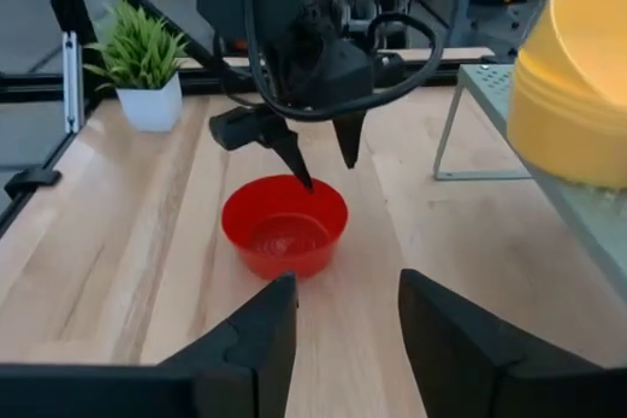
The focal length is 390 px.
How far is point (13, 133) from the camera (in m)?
2.095
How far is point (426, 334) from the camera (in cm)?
8.6
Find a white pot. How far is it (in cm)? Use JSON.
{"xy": [152, 107], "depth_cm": 53.7}
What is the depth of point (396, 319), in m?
0.332
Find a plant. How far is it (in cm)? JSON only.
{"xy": [141, 52], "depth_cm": 48.7}
